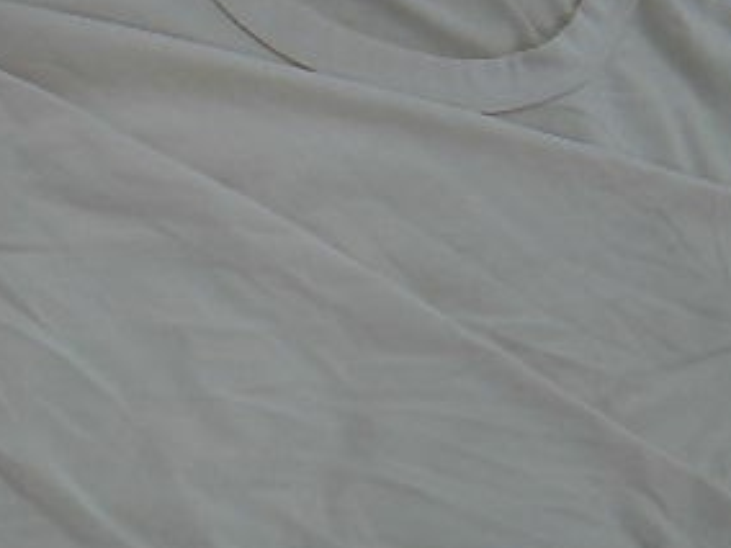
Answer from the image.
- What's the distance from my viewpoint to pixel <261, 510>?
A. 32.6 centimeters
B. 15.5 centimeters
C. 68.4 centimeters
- A
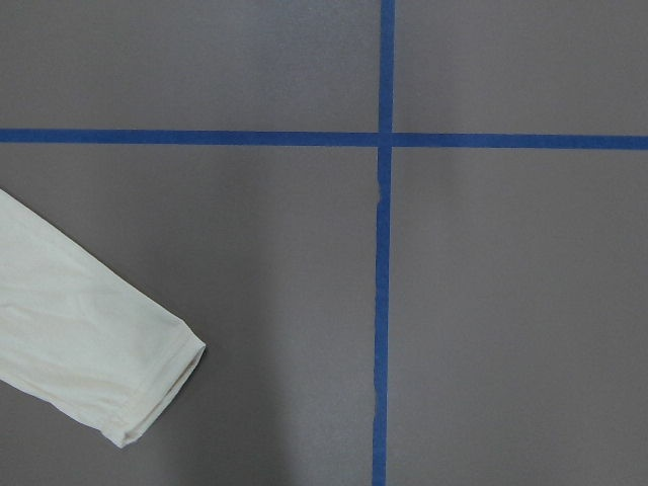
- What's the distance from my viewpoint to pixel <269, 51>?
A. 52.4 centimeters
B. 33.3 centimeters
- B
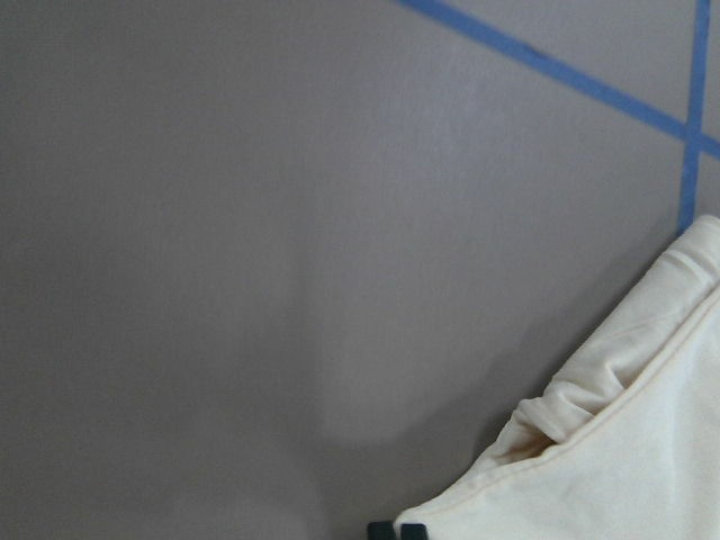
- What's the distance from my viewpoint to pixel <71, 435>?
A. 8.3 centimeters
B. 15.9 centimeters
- B
